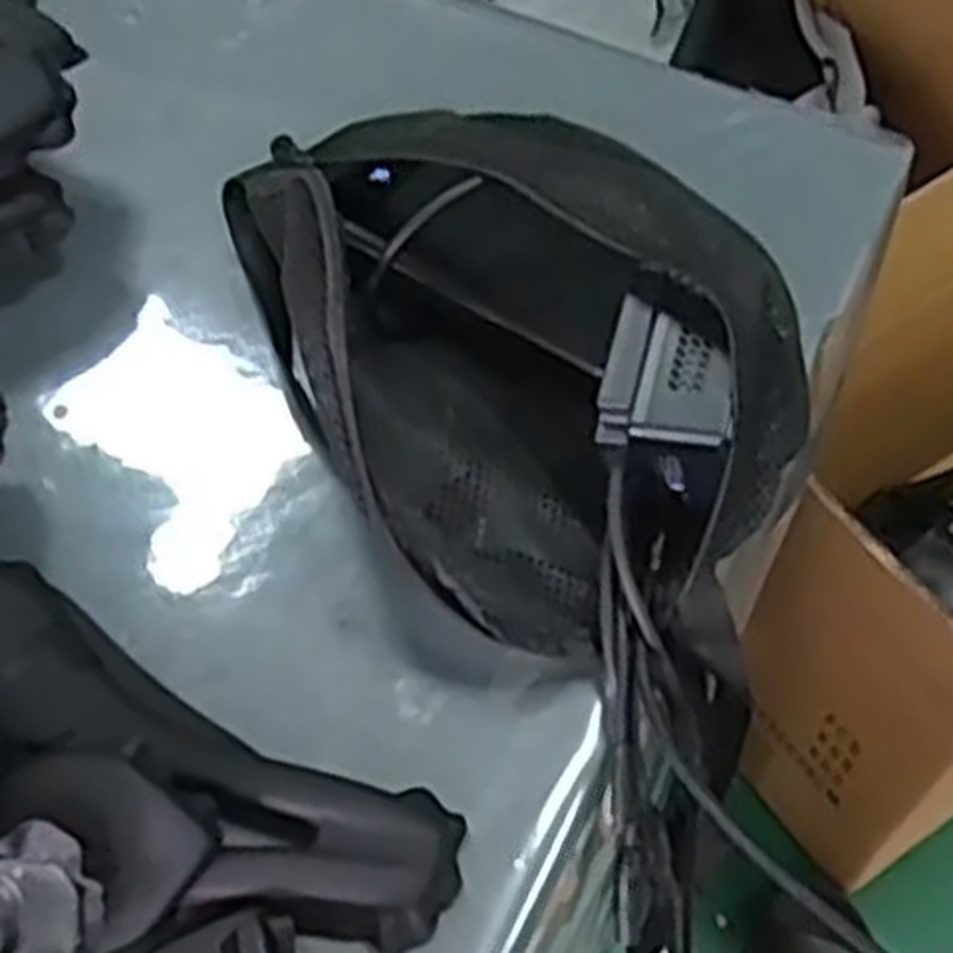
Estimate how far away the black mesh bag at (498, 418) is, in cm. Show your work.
Opposite edges: (374, 118), (704, 565)
True span ~ 22.1 cm
Span in pixels = sqrt((704 - 374)**2 + (565 - 118)**2) = 556 px
Focal length ~ 1360 px
Depth = focal length * true span / span in pixels = 1360 * 22.1 / 556 = 54.1 cm
